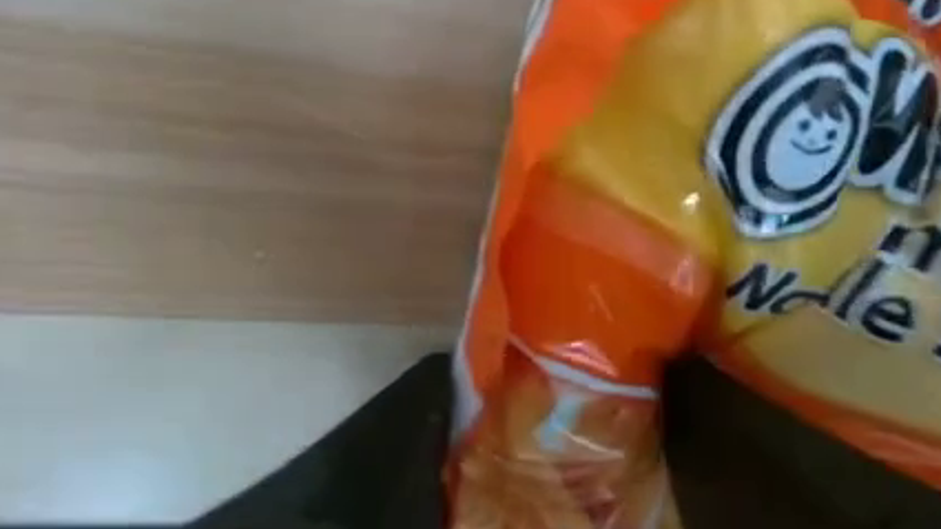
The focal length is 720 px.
I'd like to know the vertical offset, gripper frame, from my fingers' line to the orange Maruchan packet at x=882, y=193. In cm, please. up: 3.1
How much distance separates the camera from the orange Maruchan packet at x=882, y=193? In cm, please. Leave out the unit. 9.5
Should the end effector go left or right so it's aligned with the orange Maruchan packet at x=882, y=193? right
